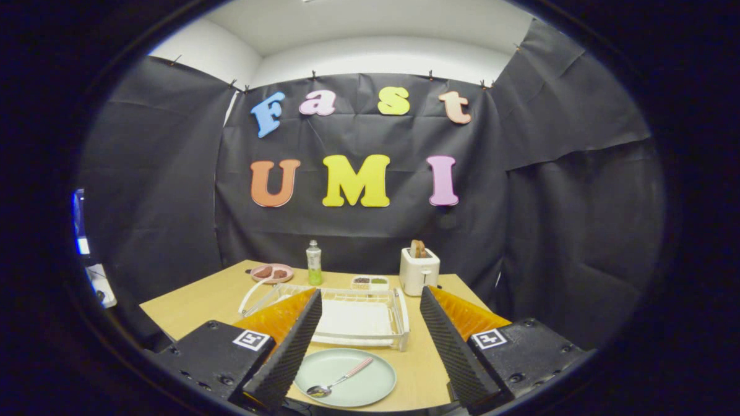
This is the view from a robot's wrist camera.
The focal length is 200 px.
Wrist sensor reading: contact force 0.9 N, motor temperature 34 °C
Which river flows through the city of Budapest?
The Danube
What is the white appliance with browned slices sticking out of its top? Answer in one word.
Toaster
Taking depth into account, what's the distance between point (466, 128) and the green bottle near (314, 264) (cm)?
Approx. 118 cm.
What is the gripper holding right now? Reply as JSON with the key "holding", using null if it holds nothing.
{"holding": null}
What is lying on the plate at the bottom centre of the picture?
A spoon
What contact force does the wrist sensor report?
The wrist sensor reports a contact force of 0.9 N.
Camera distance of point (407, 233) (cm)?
Approx. 101 cm.
